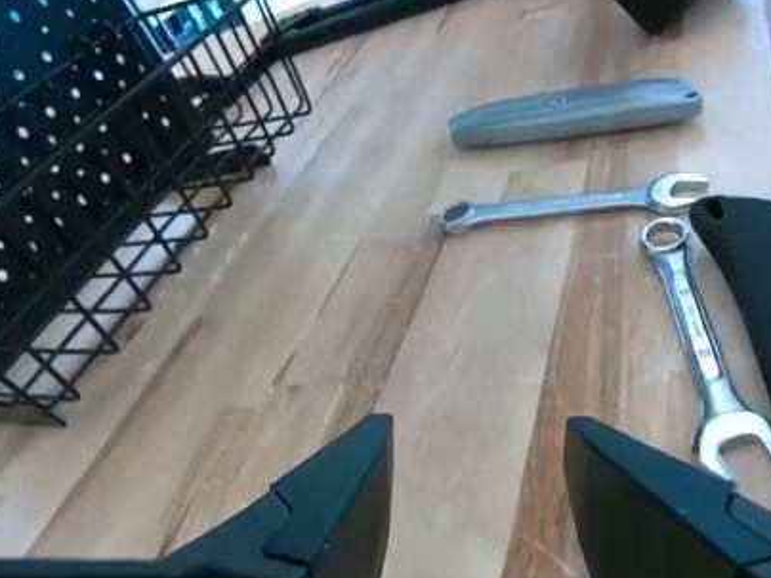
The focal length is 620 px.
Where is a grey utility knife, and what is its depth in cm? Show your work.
Pixel: (596, 109)
Edge pixels: (449, 127), (699, 96)
Size in pixels = √((699 − 449)² + (127 − 96)²) = 252 px
Real size ≈ 14.0 cm
Distance = focal length × real size / size in pixels = 620 × 14.0 / 252 = 34.4 cm
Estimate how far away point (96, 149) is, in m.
0.423
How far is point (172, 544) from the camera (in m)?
0.240
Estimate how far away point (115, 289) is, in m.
0.377
